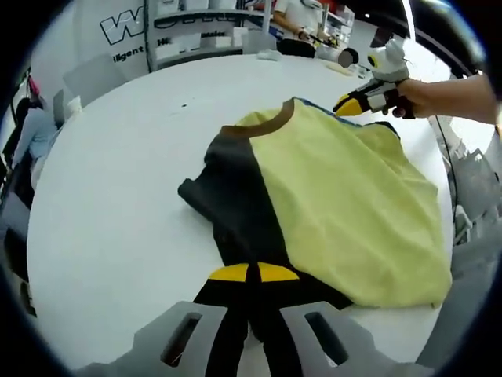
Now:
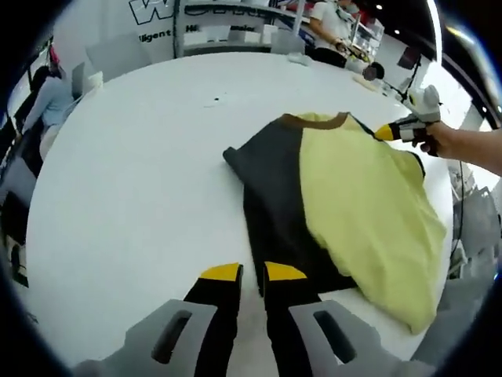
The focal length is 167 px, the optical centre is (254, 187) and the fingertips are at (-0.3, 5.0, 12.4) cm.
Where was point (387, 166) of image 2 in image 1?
[359, 147]
